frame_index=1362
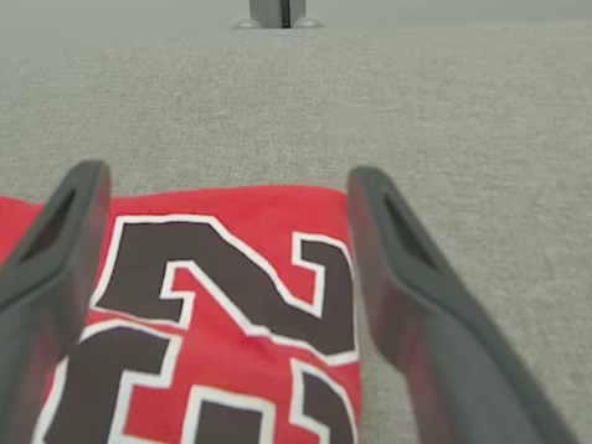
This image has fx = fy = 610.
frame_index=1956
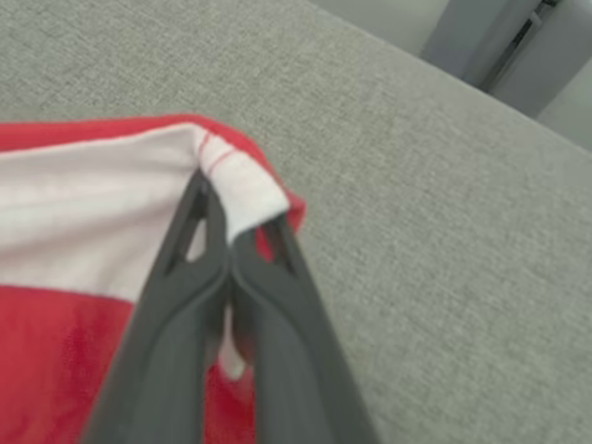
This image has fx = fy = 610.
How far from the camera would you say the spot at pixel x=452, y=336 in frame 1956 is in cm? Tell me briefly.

Depth: 16.8 centimetres.

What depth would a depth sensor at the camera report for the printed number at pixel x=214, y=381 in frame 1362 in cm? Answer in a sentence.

That's 14.0 centimetres.

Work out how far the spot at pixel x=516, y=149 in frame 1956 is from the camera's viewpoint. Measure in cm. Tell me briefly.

About 21.3 centimetres.

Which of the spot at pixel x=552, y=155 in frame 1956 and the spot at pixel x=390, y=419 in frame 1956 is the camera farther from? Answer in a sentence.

The spot at pixel x=552, y=155 in frame 1956 is the farther one.

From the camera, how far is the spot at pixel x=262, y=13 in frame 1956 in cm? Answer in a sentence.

It's 21.9 centimetres away.

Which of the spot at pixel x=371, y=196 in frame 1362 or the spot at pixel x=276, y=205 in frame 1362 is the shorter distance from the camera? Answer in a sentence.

The spot at pixel x=371, y=196 in frame 1362 is closest.

